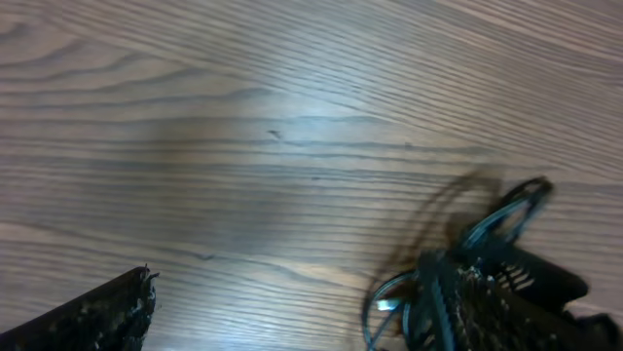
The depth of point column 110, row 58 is 20 centimeters.
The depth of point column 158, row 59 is 20 centimeters.
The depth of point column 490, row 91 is 25 centimeters.
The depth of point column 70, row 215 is 21 centimeters.
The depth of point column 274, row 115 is 22 centimeters.
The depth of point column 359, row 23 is 22 centimeters.
